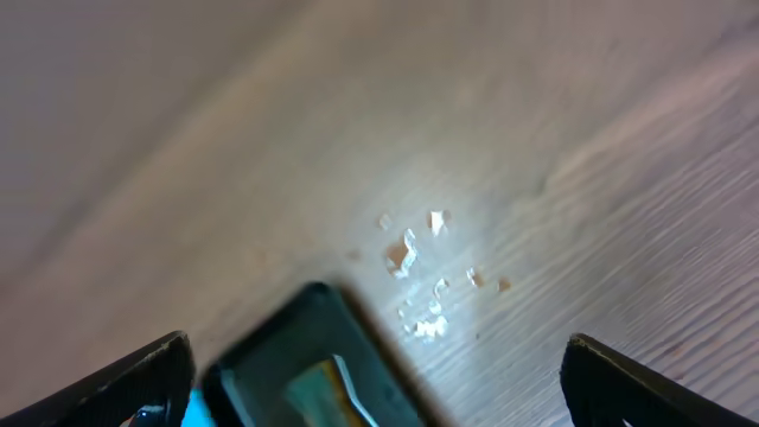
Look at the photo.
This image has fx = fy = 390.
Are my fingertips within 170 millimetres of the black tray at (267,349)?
No.
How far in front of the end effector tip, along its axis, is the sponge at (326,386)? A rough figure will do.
Something like 0.22 metres.
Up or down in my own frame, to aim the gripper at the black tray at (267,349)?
The gripper should go down.
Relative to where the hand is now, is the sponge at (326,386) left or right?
left
